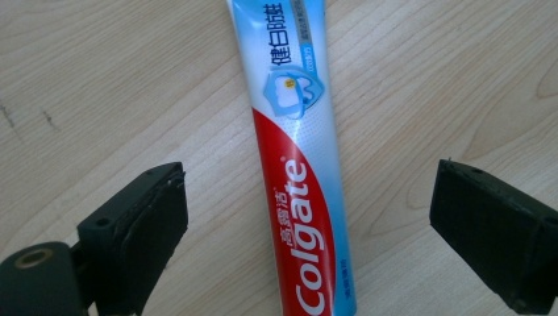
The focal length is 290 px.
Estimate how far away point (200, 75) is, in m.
0.173
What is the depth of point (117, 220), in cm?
6.2
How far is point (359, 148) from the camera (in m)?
0.168
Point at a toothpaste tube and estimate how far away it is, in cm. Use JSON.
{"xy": [279, 25], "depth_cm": 15.5}
